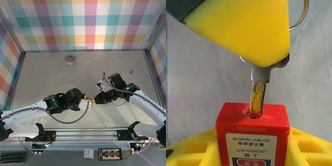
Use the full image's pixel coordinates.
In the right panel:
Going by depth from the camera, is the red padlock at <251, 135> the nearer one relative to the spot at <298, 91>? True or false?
True
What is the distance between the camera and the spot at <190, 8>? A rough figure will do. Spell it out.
Thirty-nine millimetres
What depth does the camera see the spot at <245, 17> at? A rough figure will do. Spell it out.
Forty-one millimetres
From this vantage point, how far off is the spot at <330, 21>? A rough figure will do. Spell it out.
Two hundred twenty-four millimetres
